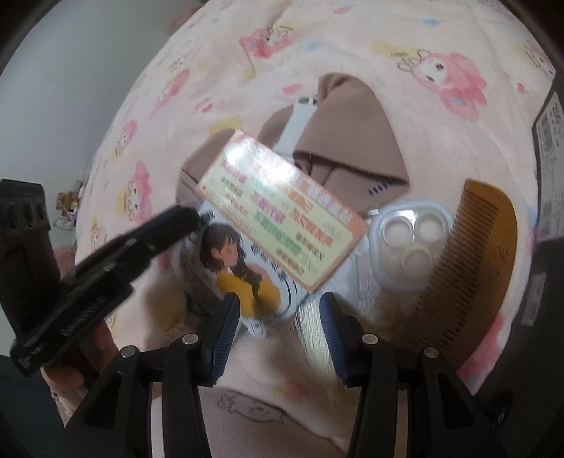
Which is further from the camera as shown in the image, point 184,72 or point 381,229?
point 184,72

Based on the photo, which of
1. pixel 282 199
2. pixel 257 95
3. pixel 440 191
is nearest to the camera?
pixel 440 191

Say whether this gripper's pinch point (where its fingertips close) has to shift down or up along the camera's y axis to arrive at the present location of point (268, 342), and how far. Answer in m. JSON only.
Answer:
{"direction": "down", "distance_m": 0.031}

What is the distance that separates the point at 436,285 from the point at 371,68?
157 millimetres

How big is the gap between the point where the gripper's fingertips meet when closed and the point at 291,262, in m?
0.024

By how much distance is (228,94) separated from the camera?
0.183 meters

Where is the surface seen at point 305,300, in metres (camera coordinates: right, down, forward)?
(0.016, 0.036, 0.127)

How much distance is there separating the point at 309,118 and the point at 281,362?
16.4cm

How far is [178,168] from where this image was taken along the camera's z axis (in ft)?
0.646

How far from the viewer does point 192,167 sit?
0.507ft

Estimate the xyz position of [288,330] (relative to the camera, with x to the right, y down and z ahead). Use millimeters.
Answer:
(6, 56, 129)

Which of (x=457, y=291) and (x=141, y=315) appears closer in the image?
(x=457, y=291)

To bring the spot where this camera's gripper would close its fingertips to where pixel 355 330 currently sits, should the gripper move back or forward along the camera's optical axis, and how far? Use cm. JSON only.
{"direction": "back", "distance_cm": 4.8}

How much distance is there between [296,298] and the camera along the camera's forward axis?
5.09 inches

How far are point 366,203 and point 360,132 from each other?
1.61 inches

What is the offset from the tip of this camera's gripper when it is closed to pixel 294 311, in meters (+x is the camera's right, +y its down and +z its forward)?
(0.009, 0.007, 0.000)

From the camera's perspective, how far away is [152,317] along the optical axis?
0.665 feet

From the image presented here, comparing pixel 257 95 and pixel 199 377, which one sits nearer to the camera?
pixel 199 377

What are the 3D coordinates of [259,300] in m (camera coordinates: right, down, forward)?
(-0.012, 0.039, 0.138)

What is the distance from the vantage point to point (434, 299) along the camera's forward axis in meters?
0.087

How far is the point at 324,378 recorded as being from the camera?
0.110 meters

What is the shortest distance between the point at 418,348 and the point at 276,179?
12.7 cm

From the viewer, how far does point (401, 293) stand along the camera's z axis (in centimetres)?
9.8

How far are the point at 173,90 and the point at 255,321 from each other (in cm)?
29.9

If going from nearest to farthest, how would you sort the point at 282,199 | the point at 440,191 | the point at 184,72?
the point at 440,191
the point at 282,199
the point at 184,72

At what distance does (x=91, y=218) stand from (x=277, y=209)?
47.5 cm

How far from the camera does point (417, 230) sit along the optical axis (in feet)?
0.321
